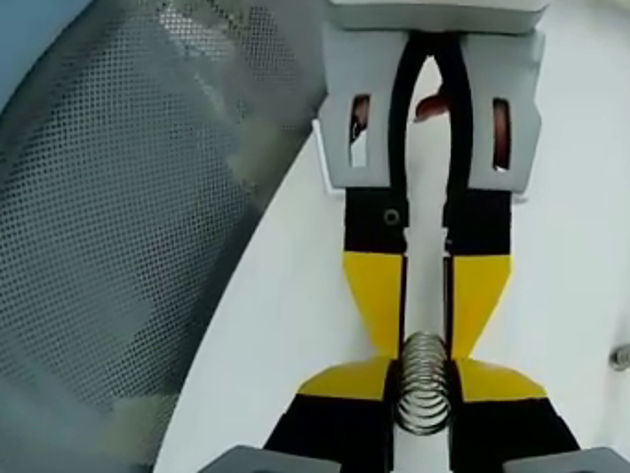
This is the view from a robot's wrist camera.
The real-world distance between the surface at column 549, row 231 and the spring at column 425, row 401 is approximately 19.1 cm.
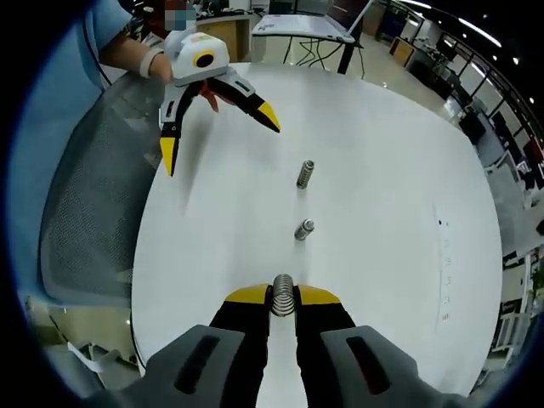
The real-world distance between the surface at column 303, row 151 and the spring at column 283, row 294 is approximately 25.1 cm.
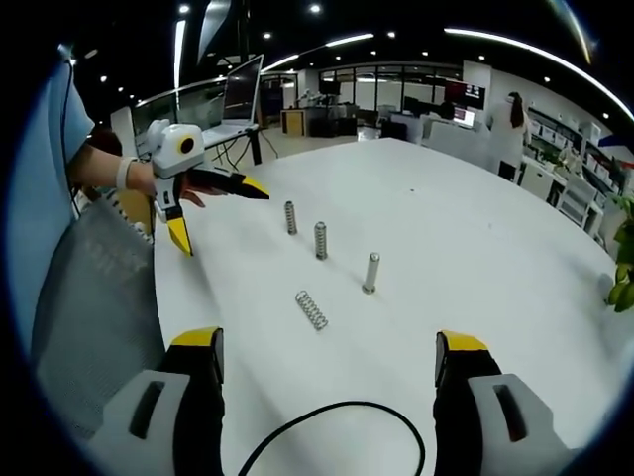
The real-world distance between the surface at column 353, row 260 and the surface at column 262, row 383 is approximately 20.5 cm.
